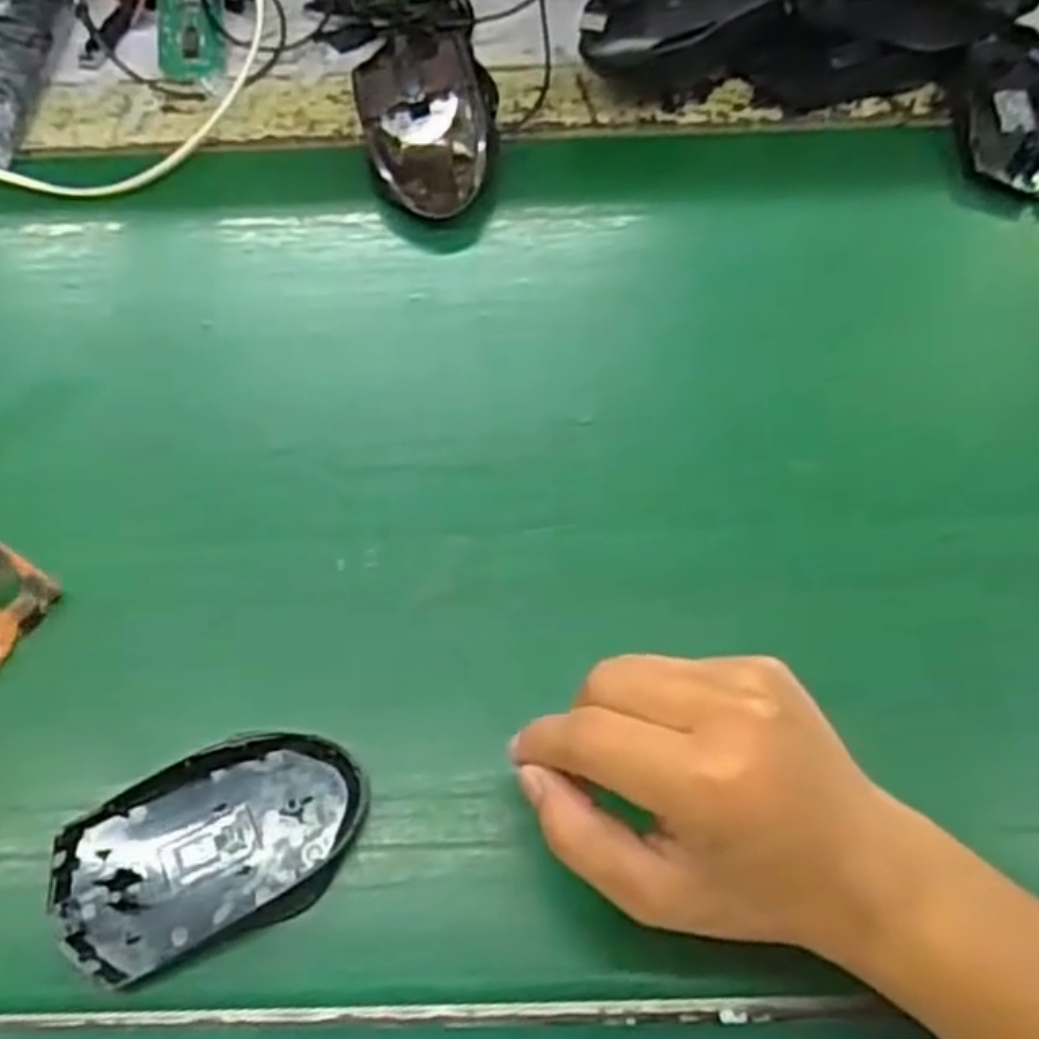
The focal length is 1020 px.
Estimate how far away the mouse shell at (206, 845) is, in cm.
36.7
